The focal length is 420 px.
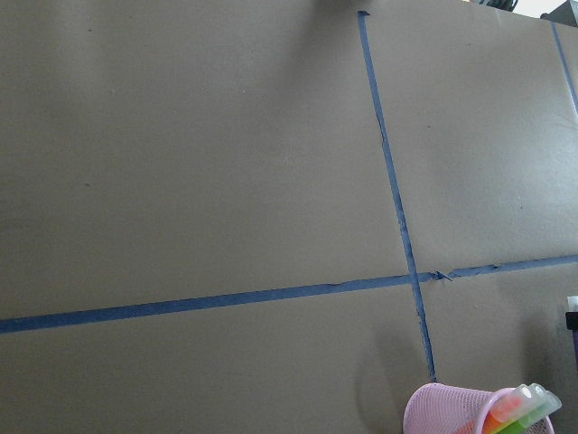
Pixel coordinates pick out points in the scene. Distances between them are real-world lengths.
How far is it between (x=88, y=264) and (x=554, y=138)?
65.1 cm

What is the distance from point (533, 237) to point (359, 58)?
0.326m

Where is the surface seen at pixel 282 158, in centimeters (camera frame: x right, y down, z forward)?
(-0.8, -6.3, 43.8)

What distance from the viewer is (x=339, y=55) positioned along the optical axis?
1.655 ft

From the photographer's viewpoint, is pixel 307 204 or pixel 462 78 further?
pixel 462 78

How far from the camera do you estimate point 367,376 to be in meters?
0.411

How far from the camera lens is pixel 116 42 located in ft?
1.316

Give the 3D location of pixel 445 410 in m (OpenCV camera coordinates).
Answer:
(0.142, 0.174, 0.382)

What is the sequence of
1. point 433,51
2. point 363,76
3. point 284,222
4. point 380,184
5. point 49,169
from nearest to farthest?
point 49,169
point 284,222
point 380,184
point 363,76
point 433,51

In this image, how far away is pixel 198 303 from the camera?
369 mm

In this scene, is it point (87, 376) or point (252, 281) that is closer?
point (87, 376)

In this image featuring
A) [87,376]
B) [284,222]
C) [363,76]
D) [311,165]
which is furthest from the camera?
[363,76]

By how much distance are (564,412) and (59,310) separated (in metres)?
0.558

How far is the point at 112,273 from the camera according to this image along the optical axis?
1.139 ft

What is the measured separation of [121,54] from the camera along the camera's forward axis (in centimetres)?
39.9

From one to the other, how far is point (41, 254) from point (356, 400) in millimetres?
305

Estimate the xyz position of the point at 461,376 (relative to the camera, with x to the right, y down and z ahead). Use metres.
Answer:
(0.187, 0.170, 0.454)

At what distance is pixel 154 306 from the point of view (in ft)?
1.160

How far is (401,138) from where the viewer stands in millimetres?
509

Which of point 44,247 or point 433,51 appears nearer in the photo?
point 44,247

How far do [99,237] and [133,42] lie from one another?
0.195 metres

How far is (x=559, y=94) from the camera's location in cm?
66.3

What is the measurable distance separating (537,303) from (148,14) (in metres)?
0.560
